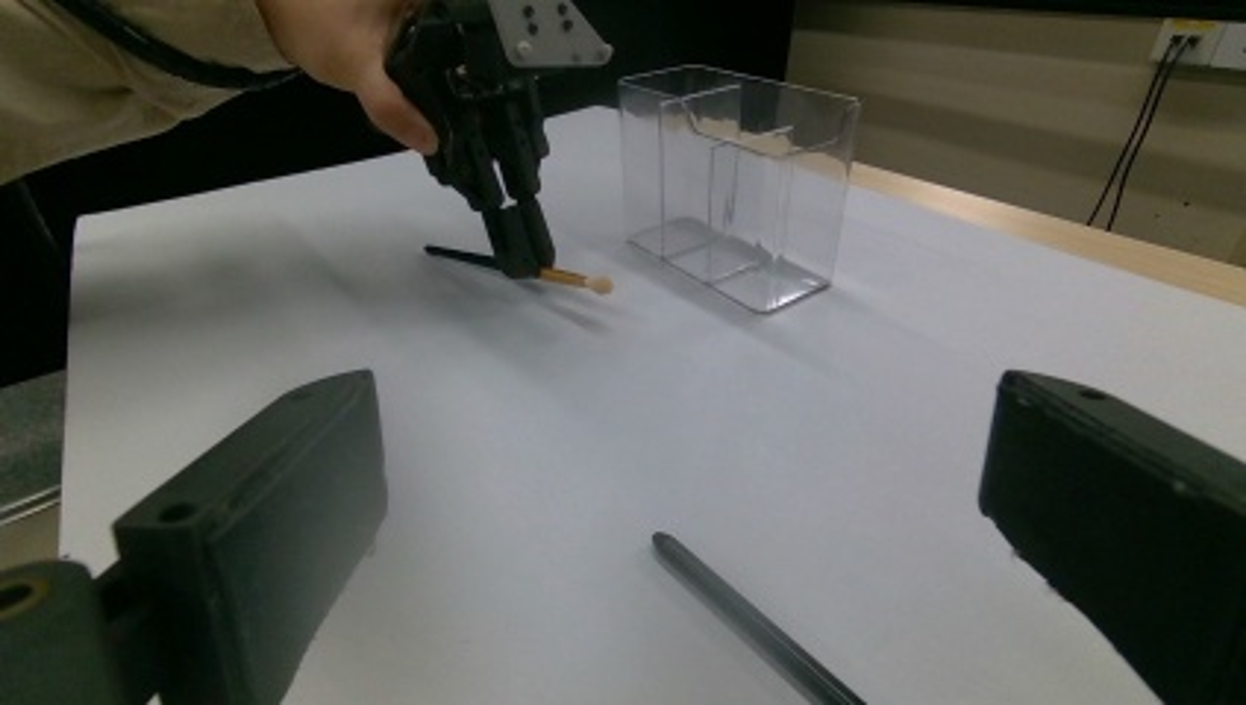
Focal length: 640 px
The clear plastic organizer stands ten centimetres high.
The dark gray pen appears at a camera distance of eighteen centimetres.
